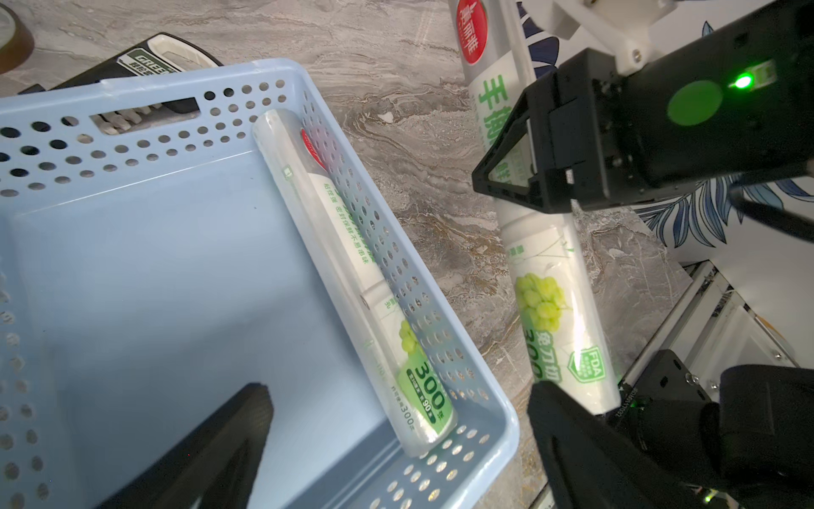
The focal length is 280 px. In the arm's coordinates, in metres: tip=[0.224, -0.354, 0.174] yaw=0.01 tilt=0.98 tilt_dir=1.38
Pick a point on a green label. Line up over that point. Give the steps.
Green label: pixel (589, 372)
Spot straight below the gripper: (345, 401)
Offset right in the picture ≈ 0.136 m
Offset up in the picture ≈ 0.016 m
Picture right, in the arm's axes = (cos(yaw), sin(yaw)) = (cos(0.01), sin(0.01)) = (1.000, 0.010)
Picture up, in the arm's axes = (-sin(yaw), cos(yaw)) = (-0.010, 1.000)
Move = offset right · picture right + offset up · picture up = 0.136 · (1.000, 0.010) + 0.016 · (-0.010, 1.000) = (0.136, 0.017) m
Target = tip + move = (0.224, -0.354) + (0.136, 0.017) = (0.360, -0.337) m
Distance to move = √(0.136² + 0.017²) = 0.137 m
Lined up before the move (within 0.02 m)? 0.137 ≥ 0.02, so no
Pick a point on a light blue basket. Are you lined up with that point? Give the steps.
Light blue basket: pixel (165, 301)
Spot straight below the gripper: (345, 401)
Offset right in the picture ≈ -0.145 m
Offset up in the picture ≈ 0.065 m
Picture right, in the arm's axes = (cos(yaw), sin(yaw)) = (cos(0.01), sin(0.01)) = (1.000, 0.010)
Picture up, in the arm's axes = (-sin(yaw), cos(yaw)) = (-0.010, 1.000)
Move = offset right · picture right + offset up · picture up = -0.145 · (1.000, 0.010) + 0.065 · (-0.010, 1.000) = (-0.146, 0.064) m
Target = tip + move = (0.224, -0.354) + (-0.146, 0.064) = (0.078, -0.290) m
Distance to move = √((-0.146)² + 0.064²) = 0.159 m
Lined up (within 0.02 m)? 0.159 ≥ 0.02, so no
